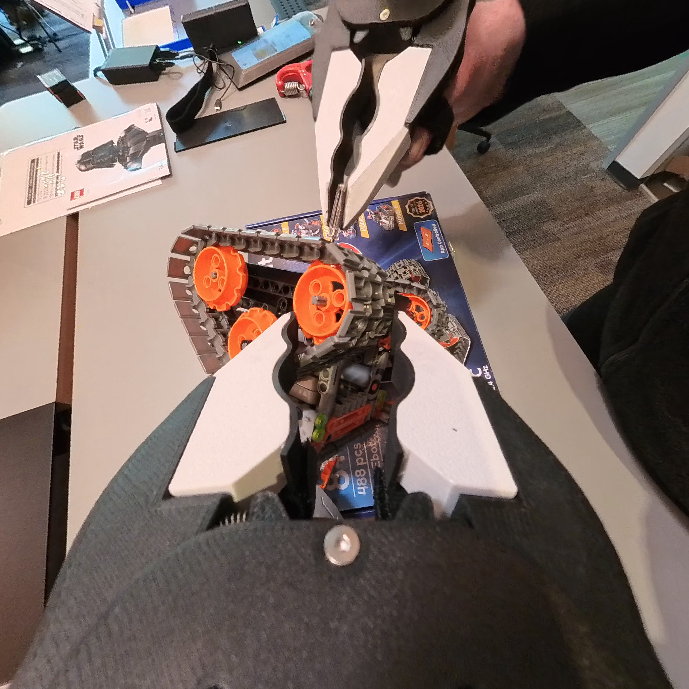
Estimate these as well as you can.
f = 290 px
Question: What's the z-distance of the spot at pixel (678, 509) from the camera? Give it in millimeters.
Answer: Approximately 259 mm.

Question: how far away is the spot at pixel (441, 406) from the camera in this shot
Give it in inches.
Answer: Approximately 3.2 in.

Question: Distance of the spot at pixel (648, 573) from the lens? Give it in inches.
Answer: Approximately 9.6 in.

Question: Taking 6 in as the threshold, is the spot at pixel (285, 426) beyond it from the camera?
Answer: No.

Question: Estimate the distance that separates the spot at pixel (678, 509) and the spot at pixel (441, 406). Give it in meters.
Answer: Approximately 0.349 m.

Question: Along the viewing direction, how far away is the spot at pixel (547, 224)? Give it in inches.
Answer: Approximately 59.3 in.

